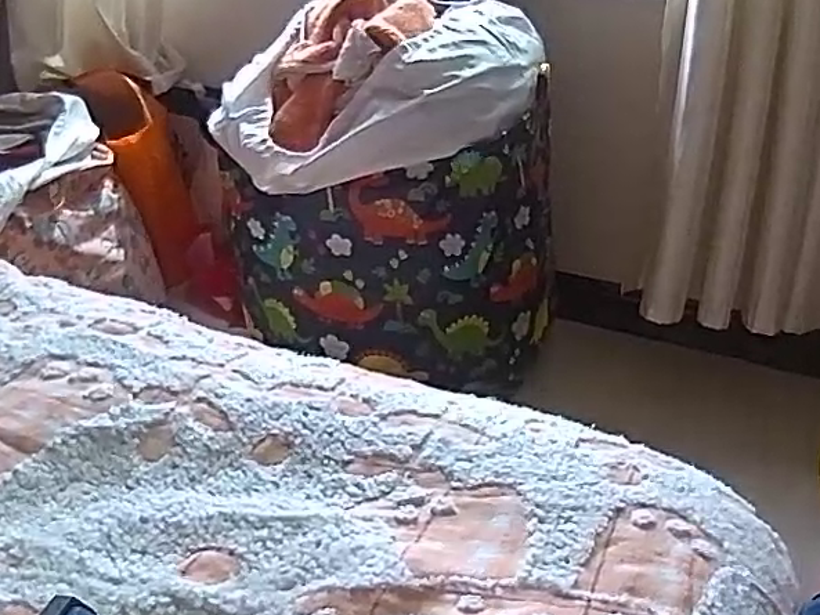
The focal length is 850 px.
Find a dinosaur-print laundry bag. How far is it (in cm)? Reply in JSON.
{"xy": [423, 272], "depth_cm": 119.8}
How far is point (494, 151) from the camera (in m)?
1.147
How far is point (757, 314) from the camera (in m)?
1.355
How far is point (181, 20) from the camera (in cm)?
163.2
